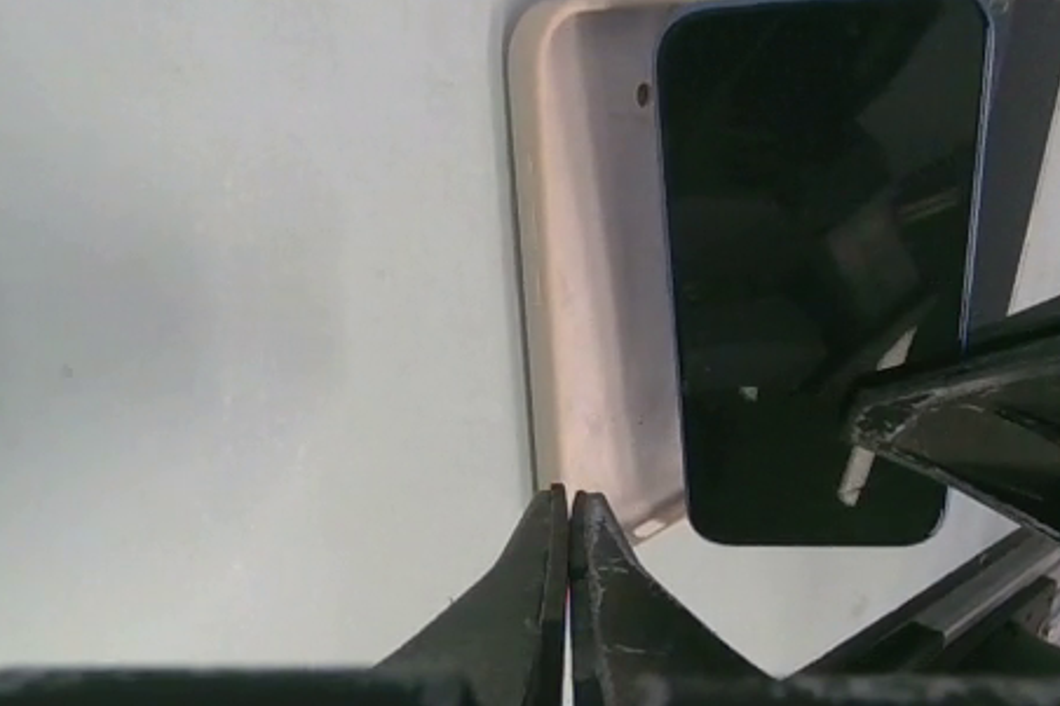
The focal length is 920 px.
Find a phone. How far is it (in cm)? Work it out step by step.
Position in the image: (817, 113)
Endpoints: (669, 263), (969, 263)
Size in pixels = 969 - 669 = 300 px
Actual size: about 7.2 cm
Depth = focal length * actual size / size in pixels = 920 * 7.2 / 300 = 22.1 cm
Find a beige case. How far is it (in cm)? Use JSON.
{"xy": [599, 313], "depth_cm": 24.8}
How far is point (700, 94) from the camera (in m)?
0.21
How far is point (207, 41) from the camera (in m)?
0.16
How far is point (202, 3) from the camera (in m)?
0.16
